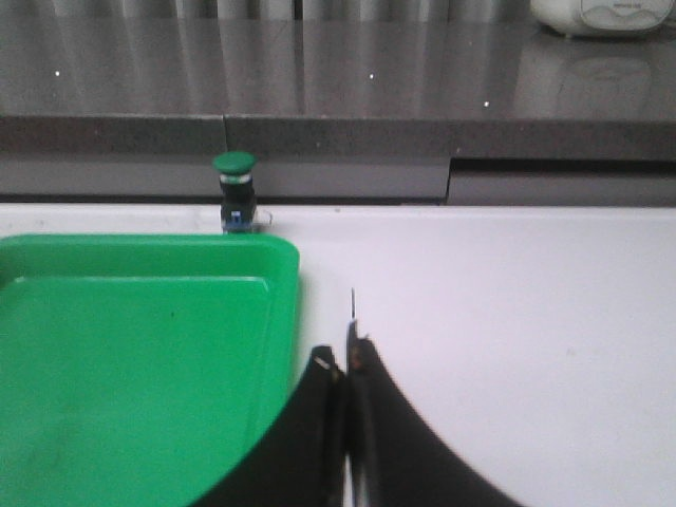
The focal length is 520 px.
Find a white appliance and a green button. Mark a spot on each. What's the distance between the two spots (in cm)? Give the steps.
White appliance: pixel (608, 18), depth ≈ 82.8 cm
Green button: pixel (233, 163), depth ≈ 45.7 cm
Offset in the image plane ≈ 59.3 cm
Depth offset = 82.8 - 45.7 = 37.1 cm
Total distance = sqrt(offset in the image plane^2 + depth offset^2) = sqrt(59.3^2 + 37.1^2) = 69.9 cm
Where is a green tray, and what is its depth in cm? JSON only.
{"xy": [146, 345], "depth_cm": 36.1}
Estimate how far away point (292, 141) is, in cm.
51.2
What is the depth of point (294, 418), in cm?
8.2
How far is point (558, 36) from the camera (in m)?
0.91
